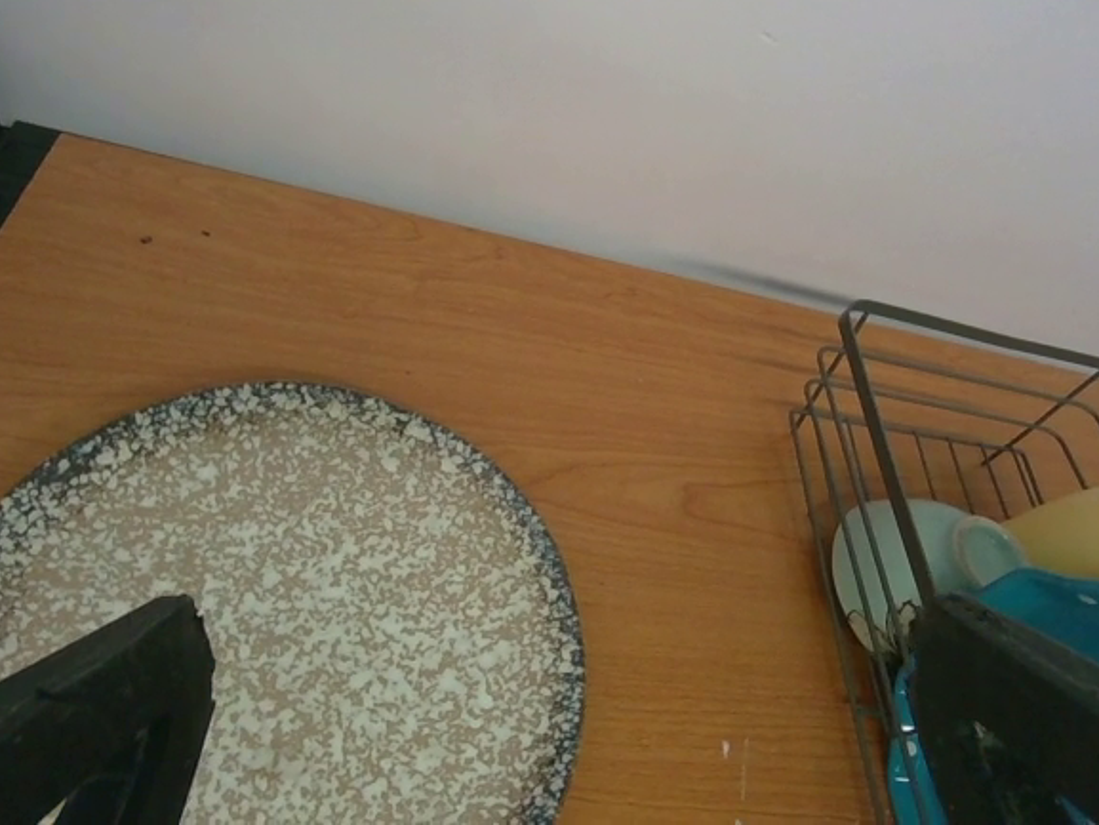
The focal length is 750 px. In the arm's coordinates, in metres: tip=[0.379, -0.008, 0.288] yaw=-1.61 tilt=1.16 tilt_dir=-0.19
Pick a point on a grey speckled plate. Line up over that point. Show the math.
Grey speckled plate: at (376, 582)
Going straight down, the gripper lands: below the picture
Offset right in the picture: about -0.001 m
Offset up in the picture: about 0.121 m
Picture right, in the arm's axes = (cos(yaw), sin(yaw)) = (cos(-1.61), sin(-1.61)) = (-0.039, -0.999)
Picture up, in the arm's axes = (-sin(yaw), cos(yaw)) = (0.999, -0.039)
Move = offset right * picture right + offset up * picture up = -0.001 * (-0.039, -0.999) + 0.121 * (0.999, -0.039) = (0.121, -0.004) m
Goal = tip + move = (0.379, -0.008) + (0.121, -0.004) = (0.500, -0.012) m
Distance to move = sqrt(0.121^2 + (-0.004)^2) = 0.121 m
Lined up already (within 0.02 m)? 0.121 >= 0.02, so no
